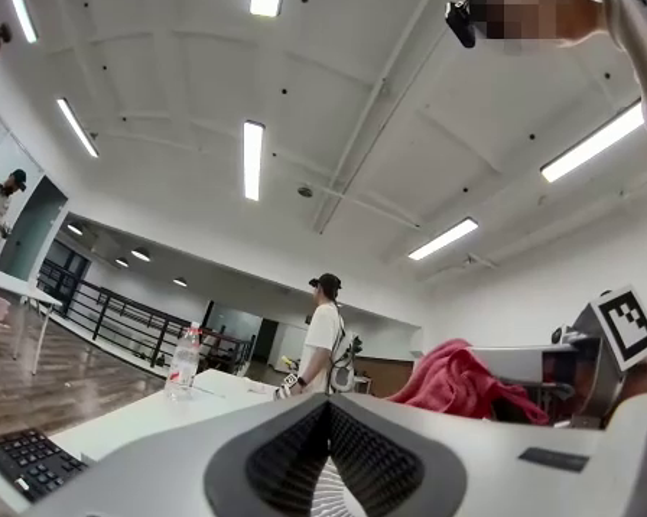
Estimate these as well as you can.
- Length of the straight line joining point column 367, row 234 and point column 306, row 122?
[A] 9.8 meters
[B] 21.0 meters
[C] 2.2 meters
[D] 4.6 meters
- C
- Length of the straight line joining point column 153, row 163 and point column 211, row 283?
[A] 3.0 meters
[B] 1.7 meters
- A
- Length of the straight line joining point column 409, row 129 and point column 228, row 319?
[A] 1.3 meters
[B] 2.1 meters
[C] 5.3 meters
[D] 3.4 meters
- C
